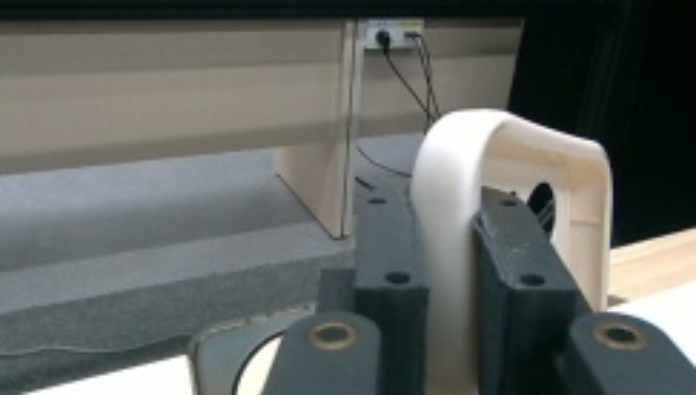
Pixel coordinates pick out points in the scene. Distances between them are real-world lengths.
The spot at (551,27) lies at a distance from the spot at (402,227) of about one hundred forty-seven centimetres.
The spot at (302,115) lies at a distance from the spot at (645,61) of about eighty-nine centimetres.
The spot at (390,41) lies at a distance from the spot at (611,30) of about fifty-seven centimetres.
The spot at (402,227) lies at roughly nine centimetres from the camera.
The spot at (302,115) is at a depth of one hundred seventy-four centimetres.
The distance from the camera to the spot at (611,30) is one hundred thirty-nine centimetres.
The z-distance from the camera to the spot at (201,279) is one hundred seventy-five centimetres.
